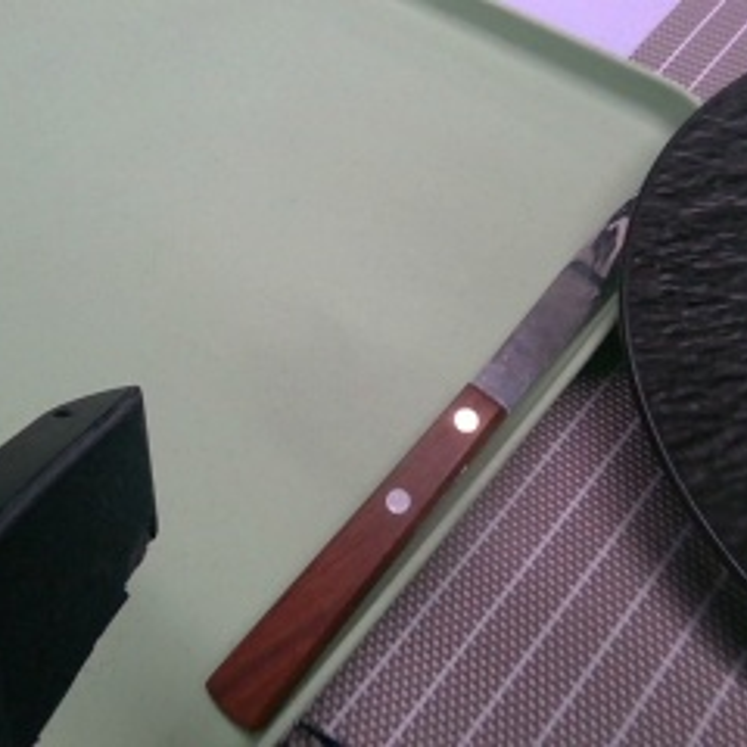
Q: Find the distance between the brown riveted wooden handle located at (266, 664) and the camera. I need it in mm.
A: 153 millimetres.
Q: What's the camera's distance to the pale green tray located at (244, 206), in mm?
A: 226 millimetres.
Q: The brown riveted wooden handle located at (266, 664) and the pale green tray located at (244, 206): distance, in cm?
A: 14 centimetres.
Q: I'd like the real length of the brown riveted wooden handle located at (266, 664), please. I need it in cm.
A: 10 centimetres.
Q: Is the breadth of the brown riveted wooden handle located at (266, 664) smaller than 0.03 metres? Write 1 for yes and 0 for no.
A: 1
